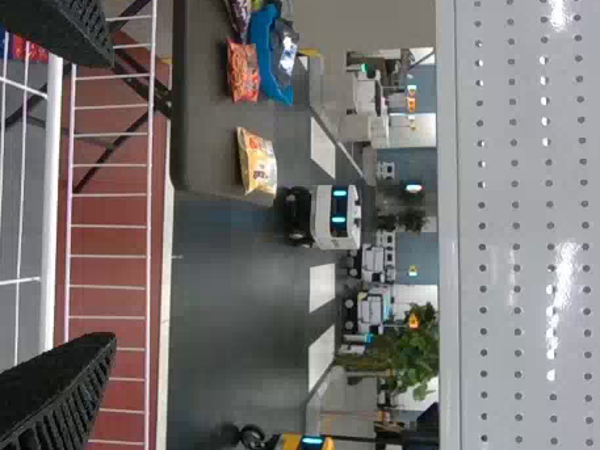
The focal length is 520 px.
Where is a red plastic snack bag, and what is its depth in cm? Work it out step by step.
Position in the image: (243, 68)
Edges: (242, 44), (244, 99)
Span in pixels = √((244 − 242)² + (99 − 44)²) = 55 px
Physical span ≈ 15.2 cm
Depth = focal length × physical span / span in pixels = 520 × 15.2 / 55 = 143.7 cm
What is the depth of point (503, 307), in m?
0.39
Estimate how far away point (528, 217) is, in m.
0.39
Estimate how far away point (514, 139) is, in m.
0.40
